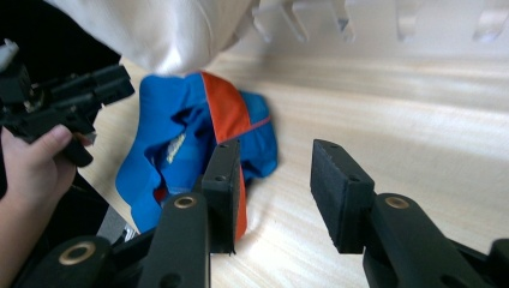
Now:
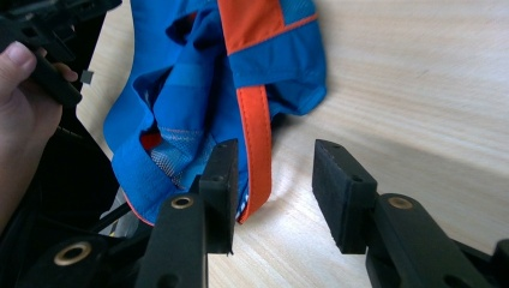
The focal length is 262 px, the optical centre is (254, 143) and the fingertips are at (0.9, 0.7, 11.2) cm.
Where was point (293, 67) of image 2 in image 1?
[257, 150]
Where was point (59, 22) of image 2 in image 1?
[91, 109]
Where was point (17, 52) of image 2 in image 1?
[60, 131]
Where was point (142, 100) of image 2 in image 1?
[150, 163]
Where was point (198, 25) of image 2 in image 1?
[195, 118]
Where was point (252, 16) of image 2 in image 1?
[231, 119]
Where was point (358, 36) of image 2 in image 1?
[293, 129]
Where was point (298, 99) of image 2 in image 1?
[261, 166]
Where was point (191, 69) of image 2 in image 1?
[192, 148]
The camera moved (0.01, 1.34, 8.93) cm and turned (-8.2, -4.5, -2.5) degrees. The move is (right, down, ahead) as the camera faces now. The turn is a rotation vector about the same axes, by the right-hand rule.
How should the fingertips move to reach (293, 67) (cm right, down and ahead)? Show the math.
Same point in image 1: (257, 150)
Lens distortion: small
With the camera's turn undone = (257, 150) rotated by (8.2, 4.5, 2.5) degrees = (278, 113)
Disparity in y = 113 - 67 = 46 px
Pixels from centre = 113 - 143 = -30 px
Depth = (focal length * move down - pixels from centre * move ahead) / disparity = (262 * 1.34 - (-30) * 8.93) / 46 = (351.08 - (-267.9)) / 46 = 618.98 / 46 = 13.5 cm
Right of the camera = (x - centre x) * depth / focal length = (293 - 254) * 13.5 / 262 = 2.0 cm
Down from the camera = (y - centre y) * depth / focal length = (67 - 143) * 13.5 / 262 = -3.9 cm
Offset = (right, down, depth) - fingertips = (2.0, -3.9, 13.5) - (0.9, 0.7, 11.2) = (1.1, -4.6, 2.3) cm
Between the fingers? no
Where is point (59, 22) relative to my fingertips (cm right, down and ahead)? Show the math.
Same point in image 1: (91, 109)
Lens distortion: small
With the camera's turn undone = (91, 109) rotated by (8.2, 4.5, 2.5) degrees = (116, 66)
Disparity in x = 116 - 59 = 57 px
Pixels from centre = 116 - 254 = -138 px
Depth = (focal length * move right - pixels from centre * move ahead) / disparity = (262 * 0.01 - (-138) * 8.93) / 57 = (2.62 - (-1232.34)) / 57 = 1234.96 / 57 = 21.7 cm
Right of the camera ~ -16.3 cm
Down from the camera ~ -10.2 cm
Offset = (right, down, depth) - fingertips = (-16.3, -10.2, 21.7) - (0.9, 0.7, 11.2) = (-17.2, -10.9, 10.5) cm
Between the fingers? no
